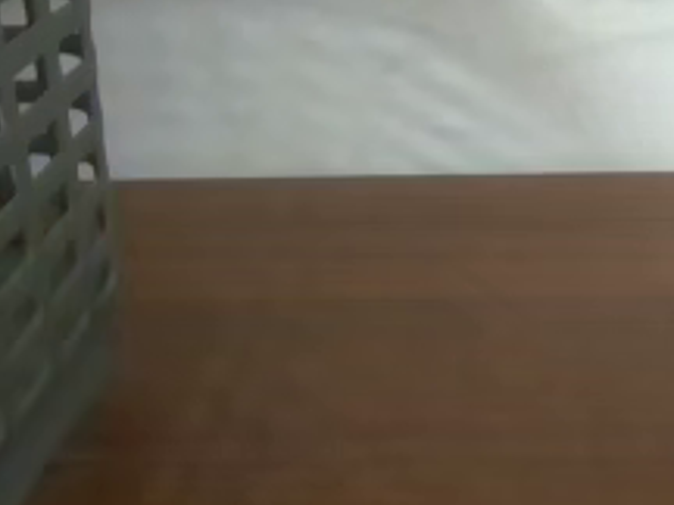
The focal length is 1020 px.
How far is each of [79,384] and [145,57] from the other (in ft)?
0.913

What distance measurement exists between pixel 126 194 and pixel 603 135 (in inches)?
11.49

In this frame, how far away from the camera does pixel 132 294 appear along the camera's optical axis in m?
0.535

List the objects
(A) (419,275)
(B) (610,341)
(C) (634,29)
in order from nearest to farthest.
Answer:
1. (B) (610,341)
2. (A) (419,275)
3. (C) (634,29)

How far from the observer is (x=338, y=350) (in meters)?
0.466

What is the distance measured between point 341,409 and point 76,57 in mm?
168

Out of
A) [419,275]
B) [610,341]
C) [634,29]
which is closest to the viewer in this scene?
[610,341]

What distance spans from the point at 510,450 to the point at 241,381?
0.126m

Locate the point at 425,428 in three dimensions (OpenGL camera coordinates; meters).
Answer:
(0.036, -0.071, -0.408)

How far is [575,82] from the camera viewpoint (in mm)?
609

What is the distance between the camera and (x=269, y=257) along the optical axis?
1.826 feet

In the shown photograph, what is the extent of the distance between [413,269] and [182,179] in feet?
0.648

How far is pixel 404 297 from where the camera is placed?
50.4cm

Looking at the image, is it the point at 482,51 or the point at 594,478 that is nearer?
the point at 594,478

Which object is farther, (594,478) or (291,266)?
(291,266)

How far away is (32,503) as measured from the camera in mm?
397

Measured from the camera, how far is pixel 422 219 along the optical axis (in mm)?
580

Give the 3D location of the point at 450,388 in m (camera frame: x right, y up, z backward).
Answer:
(0.049, -0.058, -0.431)

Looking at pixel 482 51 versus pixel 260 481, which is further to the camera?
pixel 482 51

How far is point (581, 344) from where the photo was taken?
449 mm

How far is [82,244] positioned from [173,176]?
10.78 inches

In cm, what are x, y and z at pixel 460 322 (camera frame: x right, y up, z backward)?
(5.9, -3.3, -47.7)

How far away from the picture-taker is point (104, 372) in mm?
465
